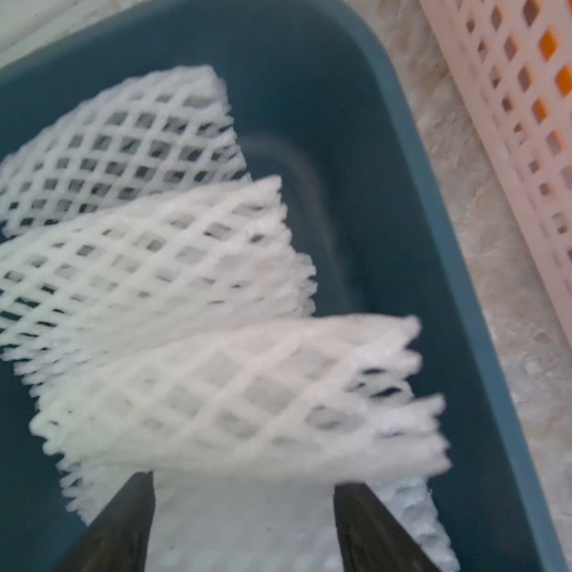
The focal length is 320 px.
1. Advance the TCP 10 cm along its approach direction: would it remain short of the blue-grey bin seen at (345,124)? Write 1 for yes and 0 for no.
0
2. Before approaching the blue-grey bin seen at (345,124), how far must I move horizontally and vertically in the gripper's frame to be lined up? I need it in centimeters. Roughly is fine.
3 right and 9 up
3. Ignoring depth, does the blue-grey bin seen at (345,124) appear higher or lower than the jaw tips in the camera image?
higher
